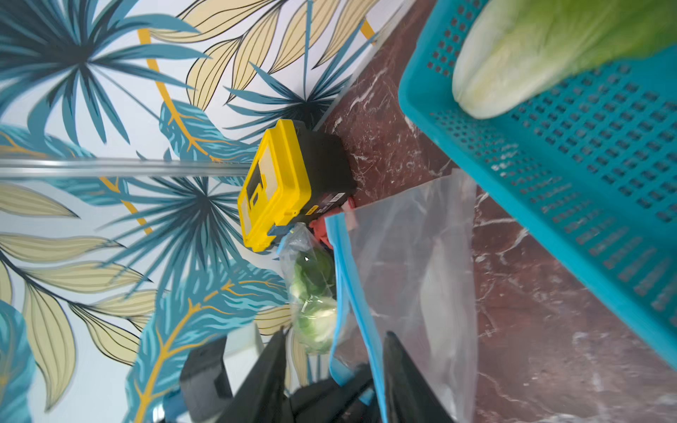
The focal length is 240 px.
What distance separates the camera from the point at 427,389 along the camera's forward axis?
6.6 cm

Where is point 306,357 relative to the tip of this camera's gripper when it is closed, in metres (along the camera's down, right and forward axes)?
(0.378, -0.081, 0.634)

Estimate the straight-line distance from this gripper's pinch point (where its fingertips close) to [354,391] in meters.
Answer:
0.114

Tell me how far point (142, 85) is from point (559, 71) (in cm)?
62.9

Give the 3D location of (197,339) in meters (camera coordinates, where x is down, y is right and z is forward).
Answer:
(0.311, -0.343, 0.604)

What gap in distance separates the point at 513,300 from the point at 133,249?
0.786 metres

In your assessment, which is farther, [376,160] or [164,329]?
[164,329]

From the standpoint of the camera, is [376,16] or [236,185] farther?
[236,185]

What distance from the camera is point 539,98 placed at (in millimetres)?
270

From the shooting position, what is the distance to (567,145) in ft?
0.830

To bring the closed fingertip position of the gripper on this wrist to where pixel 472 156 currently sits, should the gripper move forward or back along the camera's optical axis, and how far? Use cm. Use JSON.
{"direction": "forward", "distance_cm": 14.5}

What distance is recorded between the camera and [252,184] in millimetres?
589

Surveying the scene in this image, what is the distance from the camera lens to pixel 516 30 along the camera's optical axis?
21.8 centimetres

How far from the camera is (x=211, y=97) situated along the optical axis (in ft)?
1.705

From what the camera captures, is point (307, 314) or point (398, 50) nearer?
point (398, 50)

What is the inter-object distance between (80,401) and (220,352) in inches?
23.89

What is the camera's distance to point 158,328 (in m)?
0.570

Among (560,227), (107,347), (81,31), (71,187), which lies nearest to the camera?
(560,227)

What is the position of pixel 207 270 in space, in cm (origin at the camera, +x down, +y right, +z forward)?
(16.4, -35.1, 66.5)

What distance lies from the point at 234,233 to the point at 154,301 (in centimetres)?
24.9

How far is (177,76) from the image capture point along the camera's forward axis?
457 millimetres

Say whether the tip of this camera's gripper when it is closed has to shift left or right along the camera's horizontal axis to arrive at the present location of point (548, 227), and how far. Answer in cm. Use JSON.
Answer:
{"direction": "right", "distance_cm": 17.3}

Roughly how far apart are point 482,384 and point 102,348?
73.4 cm

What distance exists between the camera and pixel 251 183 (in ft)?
1.951

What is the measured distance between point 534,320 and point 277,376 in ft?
1.138

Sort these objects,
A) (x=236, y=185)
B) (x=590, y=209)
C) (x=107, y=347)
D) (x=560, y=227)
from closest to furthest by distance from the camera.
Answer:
(x=560, y=227) → (x=590, y=209) → (x=107, y=347) → (x=236, y=185)

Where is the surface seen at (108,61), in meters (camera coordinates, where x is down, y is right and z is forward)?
(-0.231, -0.380, 0.402)
